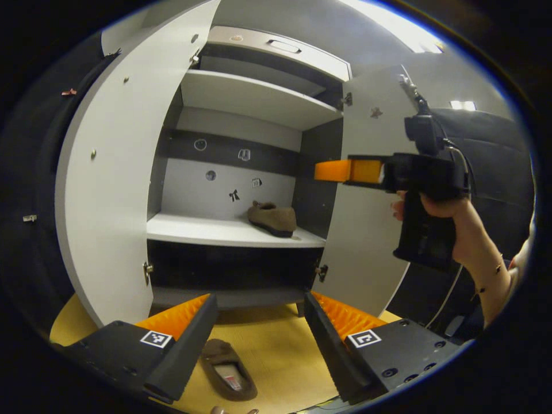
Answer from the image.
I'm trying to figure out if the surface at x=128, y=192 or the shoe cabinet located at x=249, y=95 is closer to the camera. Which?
The surface at x=128, y=192 is closest.
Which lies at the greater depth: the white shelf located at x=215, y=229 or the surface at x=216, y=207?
The surface at x=216, y=207 is further.
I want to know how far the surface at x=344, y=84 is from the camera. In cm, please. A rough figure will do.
Approximately 48 centimeters.
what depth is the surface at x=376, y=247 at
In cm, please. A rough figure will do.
Its depth is about 36 centimeters.
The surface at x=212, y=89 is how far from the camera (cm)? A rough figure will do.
The camera is 43 centimeters from the surface at x=212, y=89.
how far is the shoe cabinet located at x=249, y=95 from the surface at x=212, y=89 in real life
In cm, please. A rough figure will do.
They're about 12 centimeters apart.
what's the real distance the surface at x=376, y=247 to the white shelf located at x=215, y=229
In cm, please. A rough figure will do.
The distance is about 42 centimeters.
